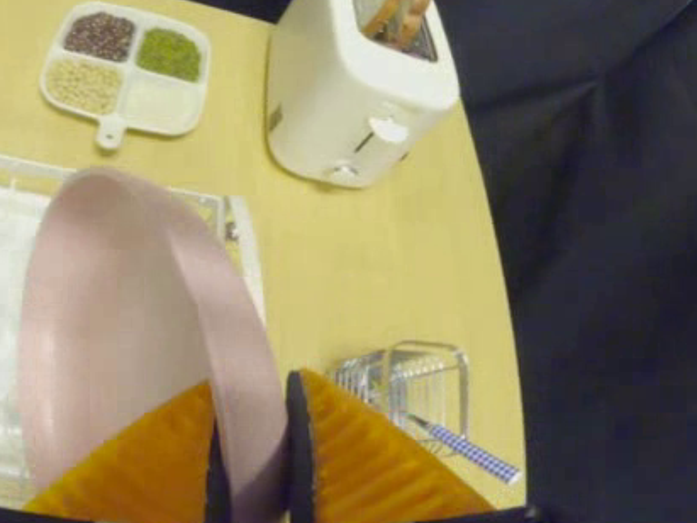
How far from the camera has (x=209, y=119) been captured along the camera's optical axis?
1.673ft

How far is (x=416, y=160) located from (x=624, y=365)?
1.884 feet

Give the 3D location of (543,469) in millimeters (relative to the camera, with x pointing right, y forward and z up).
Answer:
(387, 943, -476)

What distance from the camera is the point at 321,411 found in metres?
0.131

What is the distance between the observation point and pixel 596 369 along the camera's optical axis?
2.933 ft

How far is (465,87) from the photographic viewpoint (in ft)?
3.027

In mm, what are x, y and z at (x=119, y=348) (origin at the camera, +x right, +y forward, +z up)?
(-91, 207, -44)

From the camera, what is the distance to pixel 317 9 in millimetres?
456

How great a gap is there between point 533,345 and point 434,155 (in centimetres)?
56.0

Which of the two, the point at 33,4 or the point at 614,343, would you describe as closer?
the point at 33,4

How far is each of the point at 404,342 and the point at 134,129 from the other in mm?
341

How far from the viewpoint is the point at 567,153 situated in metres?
0.973

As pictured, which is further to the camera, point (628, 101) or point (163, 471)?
point (628, 101)

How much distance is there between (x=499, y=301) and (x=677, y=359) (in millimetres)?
427

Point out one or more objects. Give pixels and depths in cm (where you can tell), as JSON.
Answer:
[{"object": "small wire basket", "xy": [414, 379]}, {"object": "wooden table", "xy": [356, 265], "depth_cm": 52.4}, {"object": "blue chequered handle", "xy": [468, 452], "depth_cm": 35.5}, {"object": "pale pink plate", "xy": [119, 325], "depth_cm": 20.9}]

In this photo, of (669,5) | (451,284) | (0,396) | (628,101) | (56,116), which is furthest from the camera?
(628,101)

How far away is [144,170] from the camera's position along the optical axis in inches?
17.75

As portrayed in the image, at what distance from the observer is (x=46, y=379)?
0.221 meters
